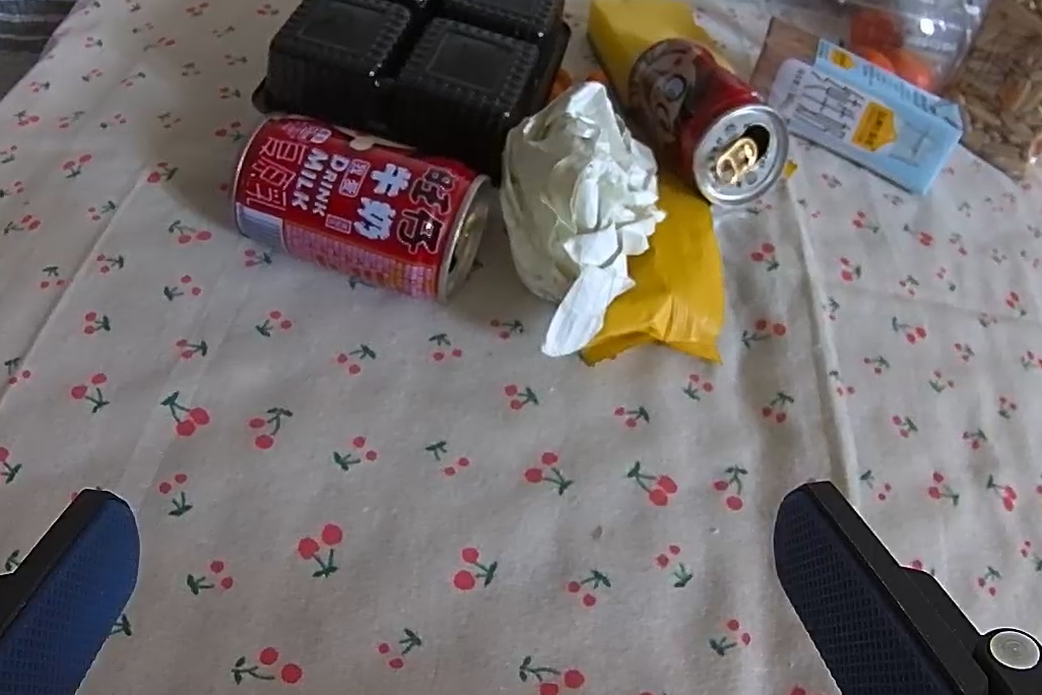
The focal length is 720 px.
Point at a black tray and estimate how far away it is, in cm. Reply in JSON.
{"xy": [418, 32], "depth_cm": 28.9}
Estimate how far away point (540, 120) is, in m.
0.253
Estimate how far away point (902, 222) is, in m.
0.324
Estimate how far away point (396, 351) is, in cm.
25.0
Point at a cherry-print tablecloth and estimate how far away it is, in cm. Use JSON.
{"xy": [410, 494], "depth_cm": 21.5}
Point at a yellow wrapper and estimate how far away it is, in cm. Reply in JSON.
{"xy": [668, 271], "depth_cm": 27.0}
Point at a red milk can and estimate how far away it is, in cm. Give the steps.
Position in the image: (357, 213)
Edges: (338, 270), (376, 144)
Apparent span = √((376 − 338)² + (270 − 144)²) = 132 px
Actual span ≈ 4.7 cm
Distance from the camera = focal length × actual span / apparent span = 720 × 4.7 / 132 = 25.6 cm
